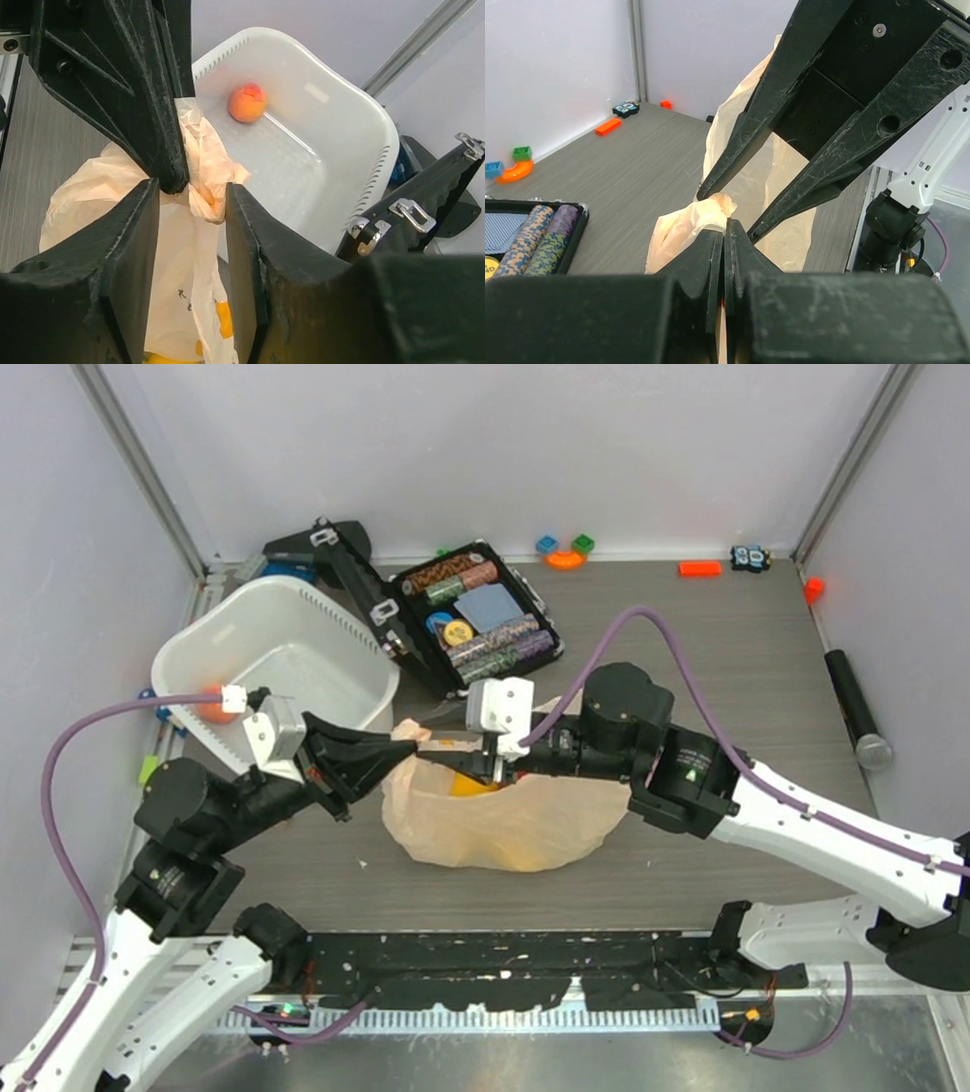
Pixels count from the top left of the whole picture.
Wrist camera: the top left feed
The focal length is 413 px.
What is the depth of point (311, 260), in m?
0.077
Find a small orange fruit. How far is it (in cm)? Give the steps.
Pixel: (247, 102)
Edges: (232, 117), (262, 89)
Span in pixels = sqrt((262 - 232)^2 + (117 - 89)^2) = 41 px
True span: about 6.8 cm
Depth = focal length * true span / span in pixels = 413 * 6.8 / 41 = 68.5 cm
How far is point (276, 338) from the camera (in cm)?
6.4
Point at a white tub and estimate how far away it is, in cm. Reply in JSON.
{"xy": [324, 151], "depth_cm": 71.0}
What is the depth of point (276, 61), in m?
0.679
